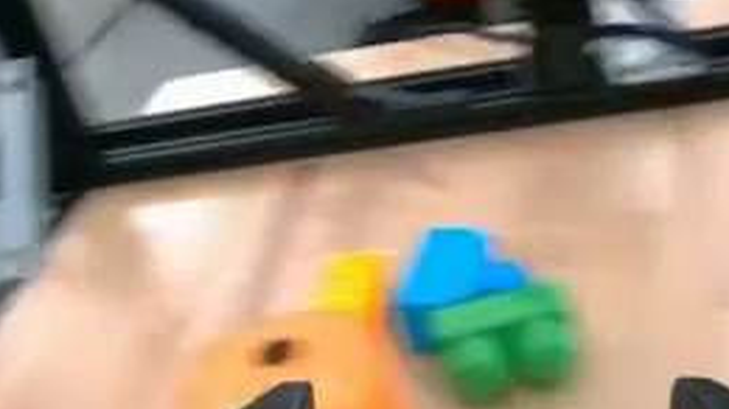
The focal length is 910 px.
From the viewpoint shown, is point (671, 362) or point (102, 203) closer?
point (671, 362)

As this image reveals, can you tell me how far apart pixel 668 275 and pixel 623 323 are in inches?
1.65

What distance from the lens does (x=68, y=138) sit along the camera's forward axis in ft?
2.192

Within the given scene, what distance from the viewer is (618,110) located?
0.599 meters

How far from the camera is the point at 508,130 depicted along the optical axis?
2.018ft

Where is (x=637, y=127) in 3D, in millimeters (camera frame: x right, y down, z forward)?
(176, -49, 577)

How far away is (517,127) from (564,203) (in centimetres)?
10.3

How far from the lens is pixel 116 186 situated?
0.687 m

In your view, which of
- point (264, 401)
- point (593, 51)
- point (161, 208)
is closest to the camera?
point (264, 401)

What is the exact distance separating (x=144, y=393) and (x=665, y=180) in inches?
12.37

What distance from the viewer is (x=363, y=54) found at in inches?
30.57

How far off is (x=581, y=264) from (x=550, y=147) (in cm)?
13.0

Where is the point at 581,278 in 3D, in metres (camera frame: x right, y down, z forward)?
(0.112, 0.039, 0.462)

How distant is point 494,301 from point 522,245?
0.321 feet

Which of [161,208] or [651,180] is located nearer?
[651,180]

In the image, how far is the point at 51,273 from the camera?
1.967 feet

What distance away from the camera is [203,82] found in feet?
2.612

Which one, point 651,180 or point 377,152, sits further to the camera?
point 377,152

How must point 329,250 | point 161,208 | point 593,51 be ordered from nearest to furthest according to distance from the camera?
point 329,250
point 593,51
point 161,208

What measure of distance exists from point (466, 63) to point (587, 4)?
12.2cm

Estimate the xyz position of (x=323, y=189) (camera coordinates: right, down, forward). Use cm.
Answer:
(-2.6, -1.0, 60.9)

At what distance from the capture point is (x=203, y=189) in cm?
65.0

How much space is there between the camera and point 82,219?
65.2cm
